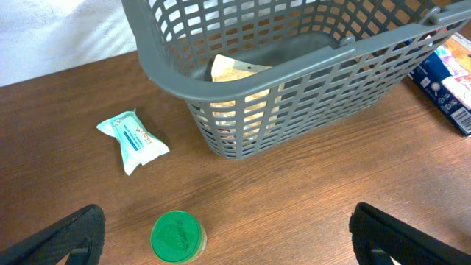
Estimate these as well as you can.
Prompt: If this photo were rotated 90 degrees counterclockwise, would the wipes packet at [143, 147] end up nearer the top or bottom?
Response: bottom

Prompt: Going to the wipes packet at [143, 147] and then back again, does the gripper move leftward first, in the camera's view?
Response: yes

Prompt: Counting pixel rows from the top of the image, which of the wipes packet at [143, 147] or the green-lidded jar at [179, 232] has the lower row index?
Response: the wipes packet

Prompt: If the gripper moved left, as seen from its wrist camera, would that carry it toward the green-lidded jar at [179, 232]?
Response: yes

Prompt: Of two statements, 'the basket at [342, 47] is left of the centre' and 'the basket at [342, 47] is right of the centre', which is true, the first or the second?
Response: the second

